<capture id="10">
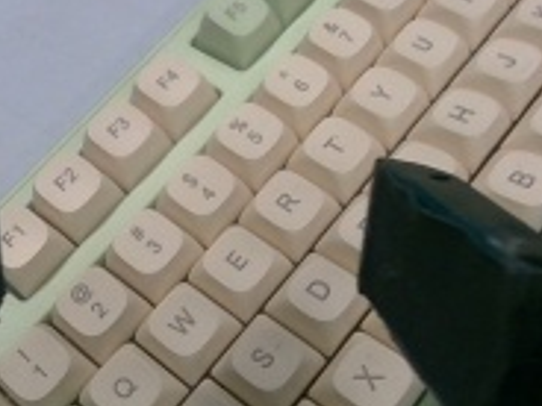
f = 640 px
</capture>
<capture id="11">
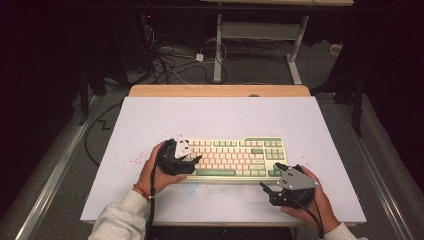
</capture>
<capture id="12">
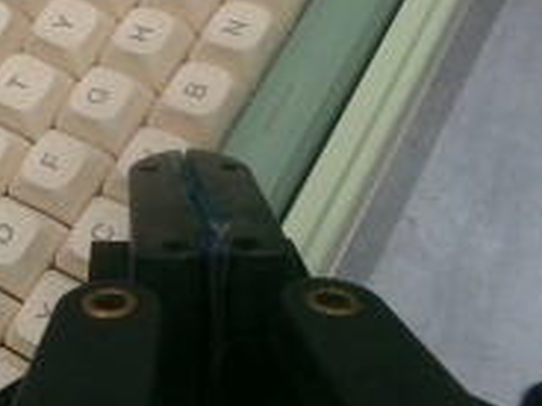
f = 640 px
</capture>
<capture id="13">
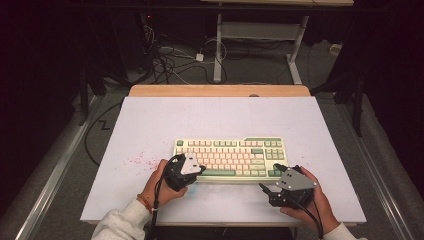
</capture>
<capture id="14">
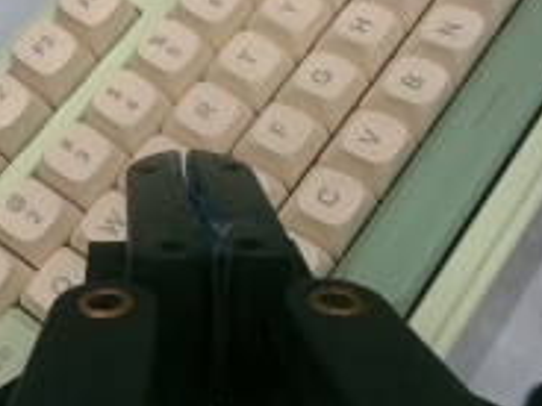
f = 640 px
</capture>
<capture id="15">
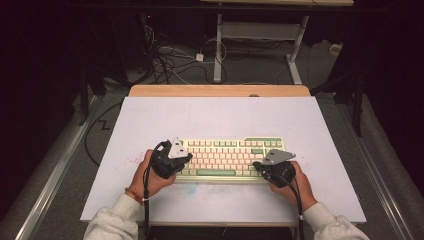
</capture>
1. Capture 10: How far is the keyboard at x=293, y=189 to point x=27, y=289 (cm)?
Around 6.8 centimeters.
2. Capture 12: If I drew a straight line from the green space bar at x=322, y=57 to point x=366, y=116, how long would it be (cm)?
Around 1.6 centimeters.
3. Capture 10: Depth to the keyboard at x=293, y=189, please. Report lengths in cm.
Around 15.4 centimeters.
